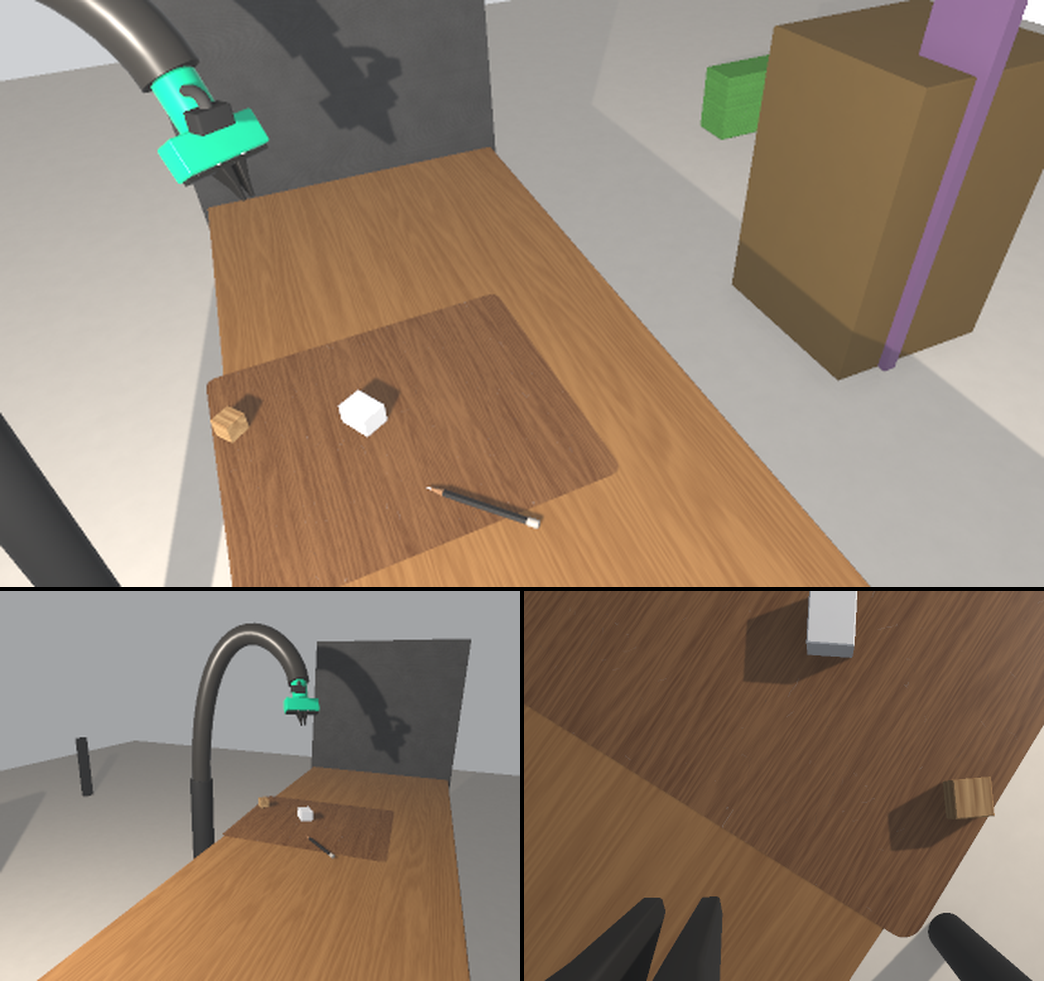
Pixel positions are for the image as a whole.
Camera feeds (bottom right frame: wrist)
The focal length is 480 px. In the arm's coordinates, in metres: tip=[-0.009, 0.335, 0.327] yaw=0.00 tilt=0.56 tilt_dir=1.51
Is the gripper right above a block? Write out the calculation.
Block: at (969, 798)
Going straight down, the gripper lands at: (786, 830)
Gap right in the image ~ 0.132 m
Gap up in the image ~ 0.022 m
Image right, in the arm's axes = (cos(yaw), sin(yaw)) = (cos(0.00), sin(0.00)) = (1.000, 0.000)
Image up, in the arm's axes = (-sin(yaw), cos(yaw)) = (0.000, 1.000)
Move = gap right * image right + gap up * image up = 0.132 * (1.000, 0.000) + 0.022 * (0.000, 1.000) = (0.132, 0.022) m
Goal = tip + move = (-0.009, 0.335) + (0.132, 0.022) = (0.123, 0.357) m
Distance to move = sqrt(0.132**2 + 0.022**2) = 0.134 m
Lined up (within 0.02 m)? 0.134 >= 0.02, so no
